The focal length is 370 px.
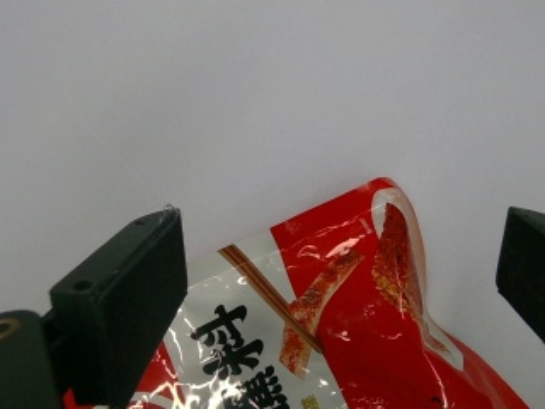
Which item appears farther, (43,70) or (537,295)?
(43,70)

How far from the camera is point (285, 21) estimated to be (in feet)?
0.67

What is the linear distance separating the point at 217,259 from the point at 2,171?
0.12m

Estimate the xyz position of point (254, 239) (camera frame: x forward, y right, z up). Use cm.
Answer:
(15.7, -0.7, -1.5)

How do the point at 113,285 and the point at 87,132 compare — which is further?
the point at 87,132

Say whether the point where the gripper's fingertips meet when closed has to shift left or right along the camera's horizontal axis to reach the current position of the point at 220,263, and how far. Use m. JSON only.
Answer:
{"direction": "left", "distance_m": 0.040}

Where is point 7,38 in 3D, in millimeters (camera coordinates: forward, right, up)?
(217, -147, 92)

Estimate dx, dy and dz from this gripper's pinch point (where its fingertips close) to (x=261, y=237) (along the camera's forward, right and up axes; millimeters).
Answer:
(44, -23, -6)

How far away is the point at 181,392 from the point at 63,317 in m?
0.10

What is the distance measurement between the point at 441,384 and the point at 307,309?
5.2cm

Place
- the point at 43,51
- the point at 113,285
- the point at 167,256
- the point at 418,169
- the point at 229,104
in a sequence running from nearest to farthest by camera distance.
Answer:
1. the point at 113,285
2. the point at 167,256
3. the point at 418,169
4. the point at 229,104
5. the point at 43,51

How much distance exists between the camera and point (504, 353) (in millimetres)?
143

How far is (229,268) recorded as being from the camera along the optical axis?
15.5cm

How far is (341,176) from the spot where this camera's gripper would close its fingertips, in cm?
6.5

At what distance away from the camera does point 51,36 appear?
0.21 metres

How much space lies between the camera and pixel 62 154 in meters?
0.19

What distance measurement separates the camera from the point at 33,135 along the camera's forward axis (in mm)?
196

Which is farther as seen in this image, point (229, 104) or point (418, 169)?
point (229, 104)

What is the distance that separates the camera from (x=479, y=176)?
16.6 cm

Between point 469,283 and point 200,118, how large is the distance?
148 millimetres

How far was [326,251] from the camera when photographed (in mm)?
146

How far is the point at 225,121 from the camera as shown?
0.19 m

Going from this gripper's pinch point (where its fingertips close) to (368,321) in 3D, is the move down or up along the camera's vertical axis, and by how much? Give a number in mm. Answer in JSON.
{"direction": "down", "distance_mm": 34}

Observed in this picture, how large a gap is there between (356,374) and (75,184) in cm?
15.3

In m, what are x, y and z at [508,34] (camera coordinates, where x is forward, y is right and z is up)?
(0.187, 0.126, 0.091)

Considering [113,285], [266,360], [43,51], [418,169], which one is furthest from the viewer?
[43,51]
